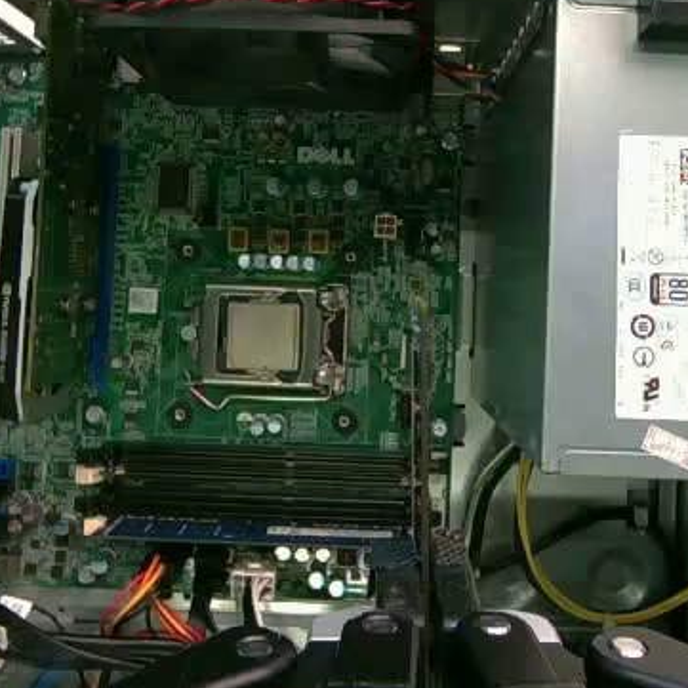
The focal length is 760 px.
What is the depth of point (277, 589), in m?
0.333
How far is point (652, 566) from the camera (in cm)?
35.0
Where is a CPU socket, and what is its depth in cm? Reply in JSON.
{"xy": [279, 340], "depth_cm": 34.0}
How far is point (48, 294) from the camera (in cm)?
28.5
